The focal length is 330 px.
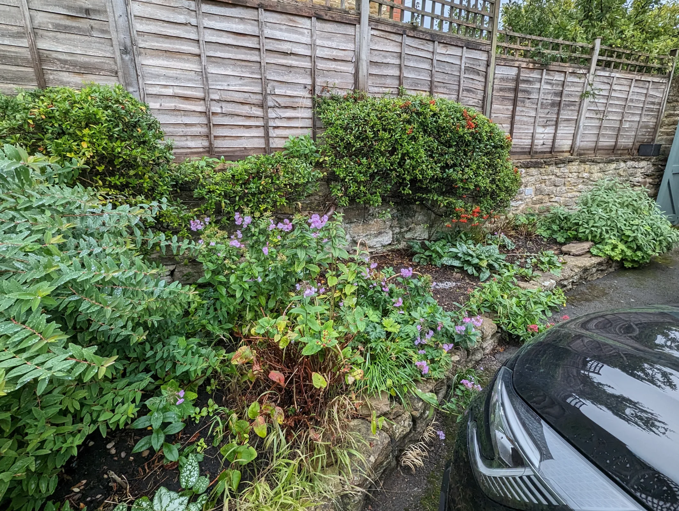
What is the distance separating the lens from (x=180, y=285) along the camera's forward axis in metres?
1.81

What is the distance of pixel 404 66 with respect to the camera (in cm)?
385

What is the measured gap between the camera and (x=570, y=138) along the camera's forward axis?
229 inches

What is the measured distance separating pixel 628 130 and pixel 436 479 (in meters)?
7.88

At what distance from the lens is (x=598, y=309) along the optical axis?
11.9 feet

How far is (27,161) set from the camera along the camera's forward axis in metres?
1.41

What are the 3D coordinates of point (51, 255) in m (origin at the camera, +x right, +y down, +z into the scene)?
(-1.11, -0.01, 1.29)

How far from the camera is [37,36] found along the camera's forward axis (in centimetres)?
232

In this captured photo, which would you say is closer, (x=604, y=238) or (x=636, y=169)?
(x=604, y=238)

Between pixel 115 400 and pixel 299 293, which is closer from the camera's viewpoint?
pixel 115 400

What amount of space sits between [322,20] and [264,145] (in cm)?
142

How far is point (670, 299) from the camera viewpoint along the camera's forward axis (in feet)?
12.5

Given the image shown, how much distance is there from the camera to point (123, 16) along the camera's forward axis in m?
2.52

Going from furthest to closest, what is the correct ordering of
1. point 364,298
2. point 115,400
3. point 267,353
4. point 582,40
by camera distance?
point 582,40
point 364,298
point 267,353
point 115,400

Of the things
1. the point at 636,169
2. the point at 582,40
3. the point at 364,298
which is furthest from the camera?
the point at 636,169

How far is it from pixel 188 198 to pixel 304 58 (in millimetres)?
1836

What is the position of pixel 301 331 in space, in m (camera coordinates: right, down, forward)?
(-0.20, 0.41, 1.82)

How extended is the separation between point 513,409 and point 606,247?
449cm

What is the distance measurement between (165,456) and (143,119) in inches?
86.6

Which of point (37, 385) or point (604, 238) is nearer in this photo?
point (37, 385)

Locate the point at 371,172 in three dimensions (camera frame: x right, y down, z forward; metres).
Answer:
(0.33, -0.87, 3.36)

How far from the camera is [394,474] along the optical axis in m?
1.89

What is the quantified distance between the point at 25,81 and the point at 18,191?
5.41 ft
